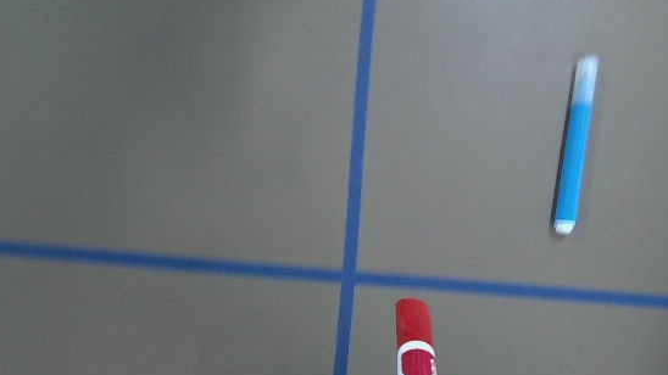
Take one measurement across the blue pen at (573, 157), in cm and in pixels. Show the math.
True size ≈ 14.1 cm
Edges: (563, 234), (588, 56)
Size in the image = sqrt((588 - 563)^2 + (234 - 56)^2) = 180 px
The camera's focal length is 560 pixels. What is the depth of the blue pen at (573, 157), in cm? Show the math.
Distance from the camera = focal length * true size / size in the image = 560 * 14.1 / 180 = 43.9 cm
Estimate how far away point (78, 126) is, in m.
0.411
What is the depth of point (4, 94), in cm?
40.8
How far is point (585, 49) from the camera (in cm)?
44.6
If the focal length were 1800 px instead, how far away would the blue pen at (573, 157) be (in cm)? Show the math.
Distance from the camera = focal length * true size / size in the image = 1800 * 14.1 / 180 = 141.0 cm
